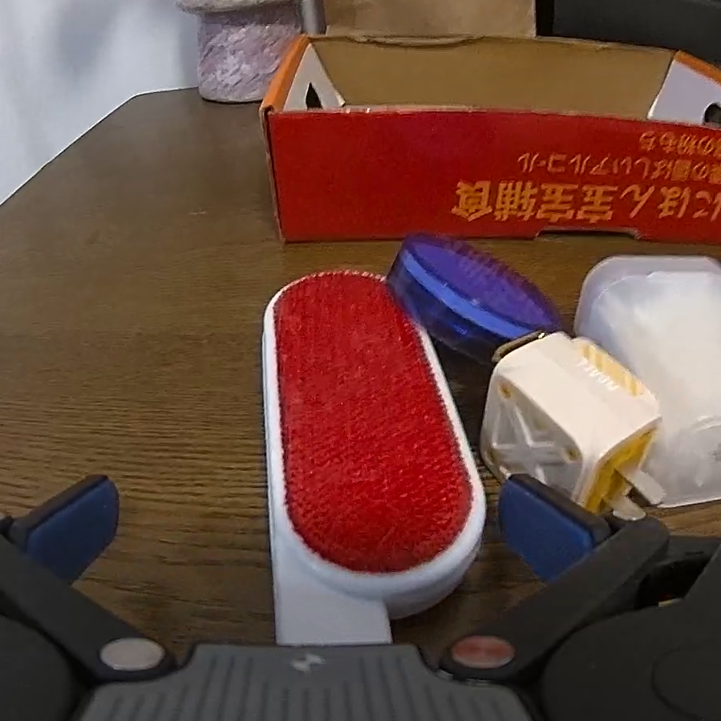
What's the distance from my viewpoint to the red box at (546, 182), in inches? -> Around 10.8 in.
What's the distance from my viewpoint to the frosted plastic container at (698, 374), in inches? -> Around 6.1 in.
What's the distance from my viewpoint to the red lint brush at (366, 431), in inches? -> Around 6.3 in.
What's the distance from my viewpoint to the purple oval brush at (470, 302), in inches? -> Around 7.5 in.
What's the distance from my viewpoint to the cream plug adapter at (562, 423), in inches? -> Around 5.6 in.
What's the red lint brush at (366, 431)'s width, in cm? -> Maybe 5.5 cm.
